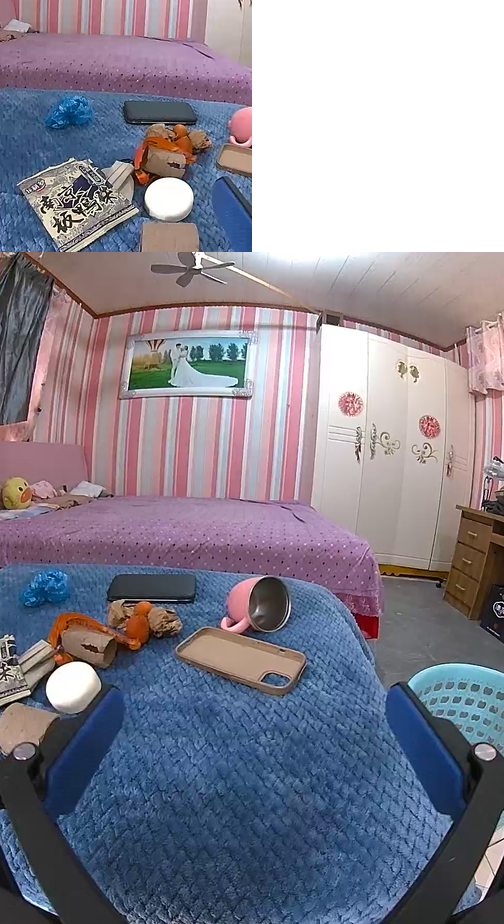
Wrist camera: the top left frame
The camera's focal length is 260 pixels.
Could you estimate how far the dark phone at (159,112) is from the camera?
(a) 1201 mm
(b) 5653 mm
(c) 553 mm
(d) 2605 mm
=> (c) 553 mm
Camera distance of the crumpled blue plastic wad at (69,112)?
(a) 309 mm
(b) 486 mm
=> (b) 486 mm
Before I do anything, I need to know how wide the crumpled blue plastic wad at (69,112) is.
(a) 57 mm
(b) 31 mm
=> (a) 57 mm
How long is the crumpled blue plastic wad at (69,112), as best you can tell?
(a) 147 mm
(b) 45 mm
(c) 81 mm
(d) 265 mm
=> (c) 81 mm
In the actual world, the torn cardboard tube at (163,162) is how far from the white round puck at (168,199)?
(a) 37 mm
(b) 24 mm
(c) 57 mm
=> (c) 57 mm
